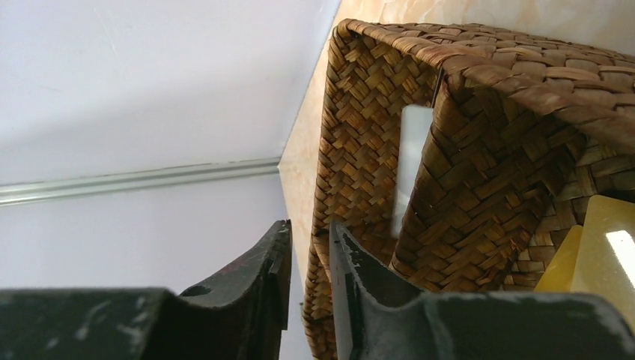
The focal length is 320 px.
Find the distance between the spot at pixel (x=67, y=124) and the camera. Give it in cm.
It's roughly 45.8cm from the lens.
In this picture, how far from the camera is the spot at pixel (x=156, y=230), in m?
Approximately 0.646m.
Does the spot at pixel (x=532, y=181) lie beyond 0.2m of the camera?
no
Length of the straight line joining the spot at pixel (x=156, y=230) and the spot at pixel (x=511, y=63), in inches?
Somewhere around 27.0in.
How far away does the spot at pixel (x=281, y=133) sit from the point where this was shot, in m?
Its depth is about 0.610m.
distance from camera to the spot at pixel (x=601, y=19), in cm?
The depth is 12.0cm.
